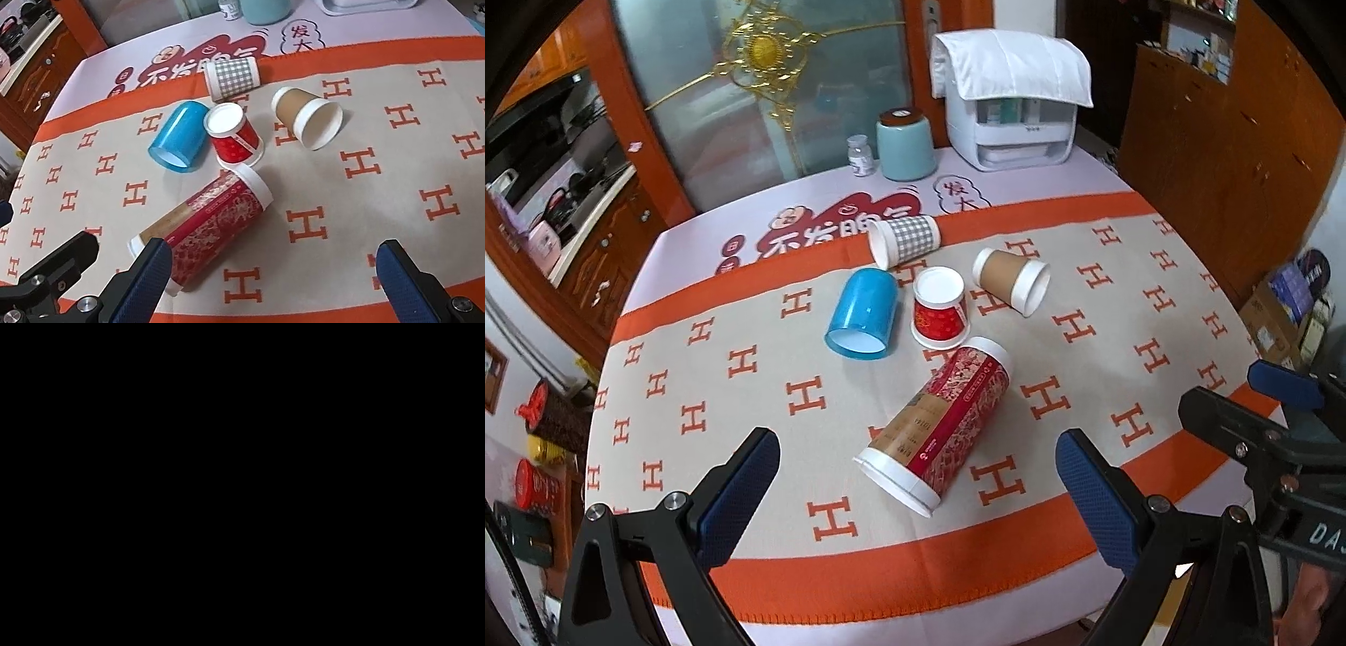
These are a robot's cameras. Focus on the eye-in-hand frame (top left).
- In three-dimensional space, how far apart are the brown paper cup at (307, 116) and the tall red patterned cup at (208, 225)? Answer in a sentence.
- The 3D distance between the brown paper cup at (307, 116) and the tall red patterned cup at (208, 225) comes to 0.181 meters.
- Grasp planning: width of the grey checked cup at (233, 78)? Answer in a sentence.
- Side to side, the width of the grey checked cup at (233, 78) is about 0.092 meters.
